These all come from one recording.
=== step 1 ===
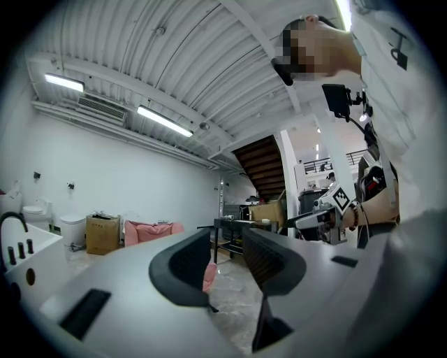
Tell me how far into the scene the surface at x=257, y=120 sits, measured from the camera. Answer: 2.13m
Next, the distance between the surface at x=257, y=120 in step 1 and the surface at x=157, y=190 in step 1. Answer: 3.06m
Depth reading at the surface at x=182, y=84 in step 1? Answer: 1.35m
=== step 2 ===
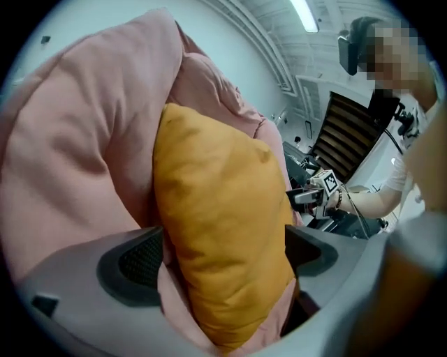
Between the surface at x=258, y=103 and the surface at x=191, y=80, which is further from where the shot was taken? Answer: The surface at x=258, y=103
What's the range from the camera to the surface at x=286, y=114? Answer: 2.88m
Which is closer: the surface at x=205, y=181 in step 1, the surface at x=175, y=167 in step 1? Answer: The surface at x=175, y=167 in step 1
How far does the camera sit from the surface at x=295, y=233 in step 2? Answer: 0.09m
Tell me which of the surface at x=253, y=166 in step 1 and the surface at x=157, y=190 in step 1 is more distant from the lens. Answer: The surface at x=253, y=166 in step 1
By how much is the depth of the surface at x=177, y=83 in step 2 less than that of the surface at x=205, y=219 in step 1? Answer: 3.33m
